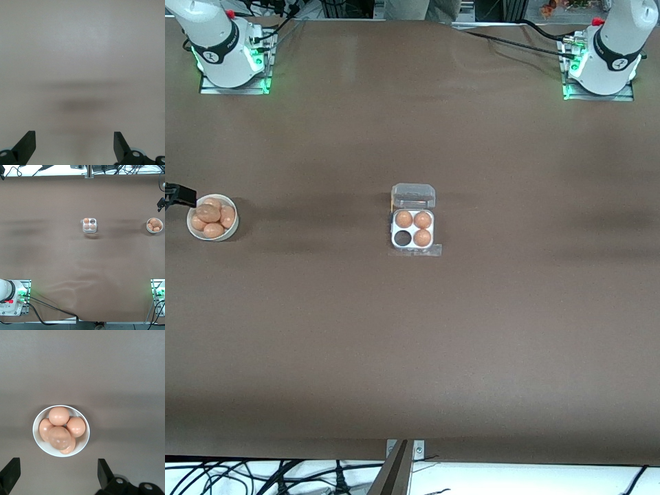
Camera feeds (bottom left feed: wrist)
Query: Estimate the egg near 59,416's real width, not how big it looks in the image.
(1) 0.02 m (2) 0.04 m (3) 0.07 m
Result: 2
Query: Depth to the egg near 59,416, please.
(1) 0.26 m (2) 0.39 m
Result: 1
